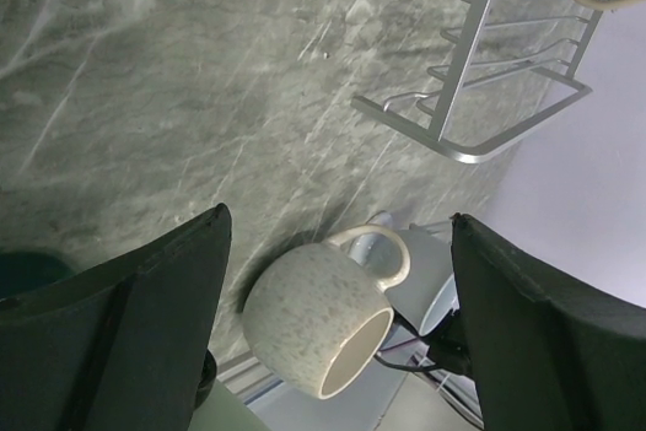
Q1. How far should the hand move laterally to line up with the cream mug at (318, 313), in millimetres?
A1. Should be 21 mm to the left.

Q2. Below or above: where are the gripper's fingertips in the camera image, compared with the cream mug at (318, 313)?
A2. In the camera image, the gripper's fingertips are above the cream mug at (318, 313).

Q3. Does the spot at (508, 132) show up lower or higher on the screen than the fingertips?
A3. In the frame, the spot at (508, 132) appears higher than the fingertips.

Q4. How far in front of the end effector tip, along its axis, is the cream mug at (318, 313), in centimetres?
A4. Close to 4.0 cm.

